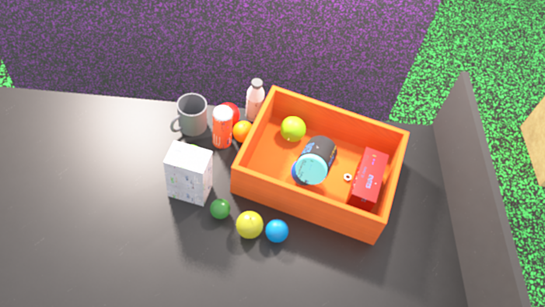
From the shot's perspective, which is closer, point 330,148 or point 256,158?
point 330,148

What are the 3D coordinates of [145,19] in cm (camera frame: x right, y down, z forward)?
(-42.7, -45.0, 171.3)

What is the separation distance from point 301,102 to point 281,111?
0.086 metres

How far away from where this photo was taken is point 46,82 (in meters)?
1.988

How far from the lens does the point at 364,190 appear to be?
1283 millimetres

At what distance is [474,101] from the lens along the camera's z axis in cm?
131.8

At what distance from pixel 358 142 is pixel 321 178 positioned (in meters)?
0.278

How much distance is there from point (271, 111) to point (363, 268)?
0.519 metres

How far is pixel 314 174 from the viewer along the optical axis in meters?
1.242

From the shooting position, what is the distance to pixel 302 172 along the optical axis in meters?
1.251

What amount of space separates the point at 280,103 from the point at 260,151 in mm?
150

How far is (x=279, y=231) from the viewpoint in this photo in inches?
49.06

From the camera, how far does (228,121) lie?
1.339 metres

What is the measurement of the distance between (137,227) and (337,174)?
1.804ft

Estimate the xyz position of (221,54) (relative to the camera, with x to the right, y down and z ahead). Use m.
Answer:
(-0.185, -0.356, 1.834)

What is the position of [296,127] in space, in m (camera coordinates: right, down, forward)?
(0.068, -0.073, 1.413)

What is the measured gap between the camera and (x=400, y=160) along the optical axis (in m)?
1.321

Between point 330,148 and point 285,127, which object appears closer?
point 330,148

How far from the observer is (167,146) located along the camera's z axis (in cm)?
142.0

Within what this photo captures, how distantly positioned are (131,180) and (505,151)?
6.083 ft
